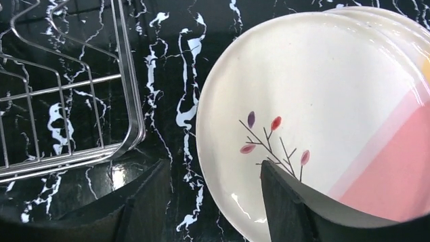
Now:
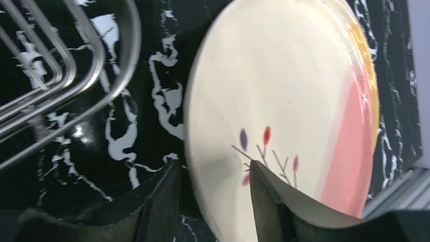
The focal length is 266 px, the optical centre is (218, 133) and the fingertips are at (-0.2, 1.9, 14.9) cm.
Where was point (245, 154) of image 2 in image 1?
[250, 130]
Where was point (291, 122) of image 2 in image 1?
[307, 120]
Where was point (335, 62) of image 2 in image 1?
[386, 81]
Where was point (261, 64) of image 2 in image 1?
[281, 68]
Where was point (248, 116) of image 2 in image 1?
[259, 104]
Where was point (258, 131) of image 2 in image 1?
[267, 118]
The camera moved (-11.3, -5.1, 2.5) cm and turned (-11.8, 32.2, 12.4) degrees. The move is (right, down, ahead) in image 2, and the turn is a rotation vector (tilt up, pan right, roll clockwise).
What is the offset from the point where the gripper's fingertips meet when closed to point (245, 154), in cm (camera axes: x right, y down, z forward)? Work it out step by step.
In image 1: (250, 130)
Lens distortion: small
Corrected for the turn = (250, 130) rotated by (11.8, -32.2, -12.4) degrees = (83, 80)
Disparity in x = 83 − 245 = -162 px
Pixels from centre = 83 − 218 = -135 px
Depth = (focal length × move right − pixels from centre × move ahead) ÷ disparity = (266 × (-11.3) − (-135) × 2.5) ÷ (-162) = (-3005.8 − (-337.5)) ÷ (-162) = -2668.3 ÷ (-162) = 16.5 cm
Right of the camera = (x − centre x) × depth ÷ focal length = (245 − 218) × 16.5 ÷ 266 = 1.7 cm
Down from the camera = (y − centre y) × depth ÷ focal length = (154 − 133) × 16.5 ÷ 266 = 1.3 cm
From the fingertips = (right, down, depth) − fingertips = (1.7, 1.3, 16.5) − (-0.2, 1.9, 14.9) = (1.9, -0.6, 1.6) cm
Between the fingers? maybe
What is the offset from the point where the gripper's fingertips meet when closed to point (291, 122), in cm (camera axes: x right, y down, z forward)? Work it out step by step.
In image 1: (307, 120)
Lens distortion: small
Corrected for the turn = (307, 120) rotated by (11.8, -32.2, -12.4) degrees = (143, 61)
Disparity in x = 143 − 291 = -148 px
Pixels from centre = 143 − 218 = -75 px
Depth = (focal length × move right − pixels from centre × move ahead) ÷ disparity = (266 × (-11.3) − (-75) × 2.5) ÷ (-148) = (-3005.8 − (-187.5)) ÷ (-148) = -2818.3 ÷ (-148) = 19.0 cm
Right of the camera = (x − centre x) × depth ÷ focal length = (291 − 218) × 19.0 ÷ 266 = 5.2 cm
Down from the camera = (y − centre y) × depth ÷ focal length = (122 − 133) × 19.0 ÷ 266 = -0.8 cm
From the fingertips = (right, down, depth) − fingertips = (5.2, -0.8, 19.0) − (-0.2, 1.9, 14.9) = (5.4, -2.7, 4.1) cm
Between the fingers? no
